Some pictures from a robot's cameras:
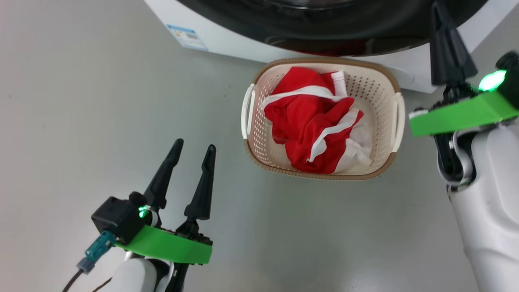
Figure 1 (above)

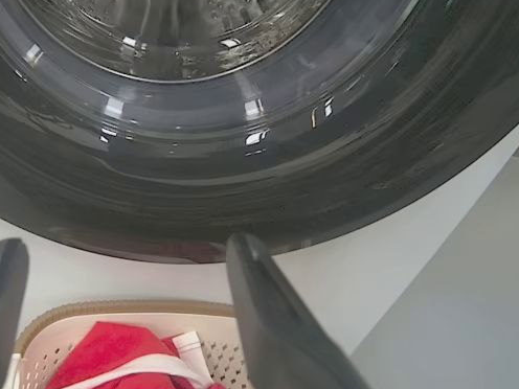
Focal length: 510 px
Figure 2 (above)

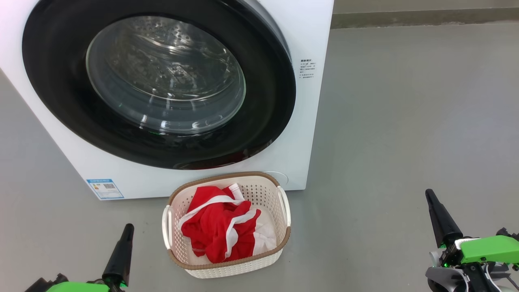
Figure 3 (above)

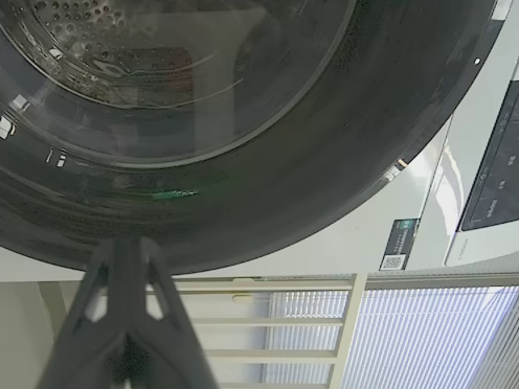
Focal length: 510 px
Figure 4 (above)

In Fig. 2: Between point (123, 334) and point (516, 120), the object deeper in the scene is point (123, 334).
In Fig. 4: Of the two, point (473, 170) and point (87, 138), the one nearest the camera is point (87, 138).
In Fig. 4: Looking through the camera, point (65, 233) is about 42.8 cm away.
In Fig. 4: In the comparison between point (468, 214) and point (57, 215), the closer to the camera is point (57, 215).
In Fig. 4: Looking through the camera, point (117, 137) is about 44.1 cm away.
